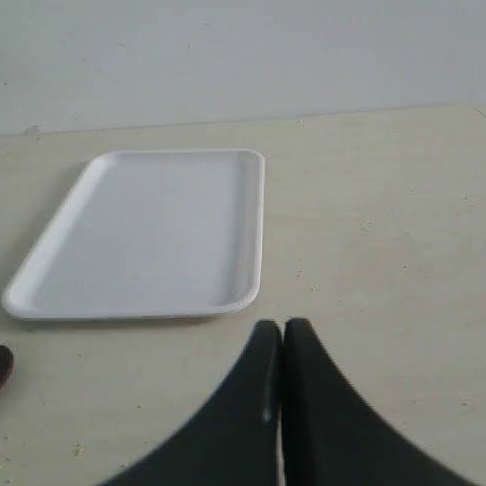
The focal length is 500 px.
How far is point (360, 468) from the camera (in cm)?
6.3
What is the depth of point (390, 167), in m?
0.557
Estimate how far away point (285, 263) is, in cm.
42.2
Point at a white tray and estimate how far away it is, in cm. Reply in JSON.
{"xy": [153, 235], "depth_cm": 45.6}
